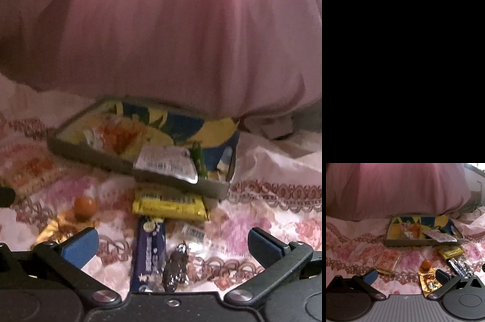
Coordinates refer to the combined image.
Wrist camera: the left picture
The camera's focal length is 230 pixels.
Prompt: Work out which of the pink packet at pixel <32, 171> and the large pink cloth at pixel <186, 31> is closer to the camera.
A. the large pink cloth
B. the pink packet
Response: B

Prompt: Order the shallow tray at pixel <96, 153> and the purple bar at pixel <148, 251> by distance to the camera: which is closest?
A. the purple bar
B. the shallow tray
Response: A

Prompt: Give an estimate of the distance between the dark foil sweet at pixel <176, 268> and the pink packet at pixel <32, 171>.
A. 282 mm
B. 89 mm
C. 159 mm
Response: A

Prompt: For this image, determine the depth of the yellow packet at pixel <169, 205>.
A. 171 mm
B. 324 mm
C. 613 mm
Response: B

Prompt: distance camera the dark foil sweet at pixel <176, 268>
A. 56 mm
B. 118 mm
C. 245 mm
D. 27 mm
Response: C

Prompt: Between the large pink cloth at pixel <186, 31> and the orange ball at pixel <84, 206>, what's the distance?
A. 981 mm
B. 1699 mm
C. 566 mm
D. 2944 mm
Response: C

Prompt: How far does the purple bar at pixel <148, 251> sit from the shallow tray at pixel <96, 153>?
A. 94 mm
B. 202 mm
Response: B

